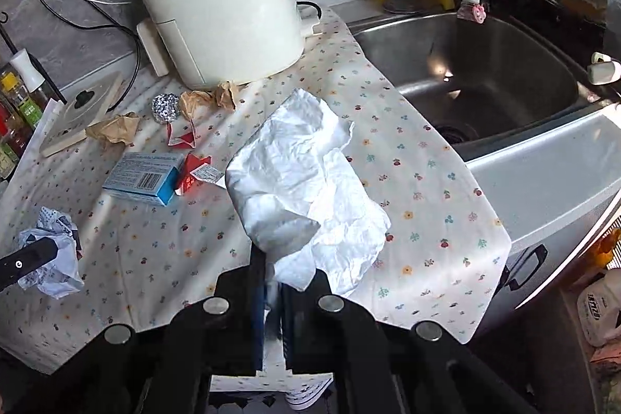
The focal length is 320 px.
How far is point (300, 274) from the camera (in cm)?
10.3
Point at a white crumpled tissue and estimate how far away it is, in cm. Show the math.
Pixel: (309, 189)
Endpoints: (242, 225), (358, 178)
Span in the image = √((358 - 242)² + (225 - 178)²) = 125 px
True span ≈ 5.2 cm
Distance from the camera = focal length · true span / span in the image = 320 · 5.2 / 125 = 13.3 cm
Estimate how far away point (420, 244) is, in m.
0.22
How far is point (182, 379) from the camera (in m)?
0.05
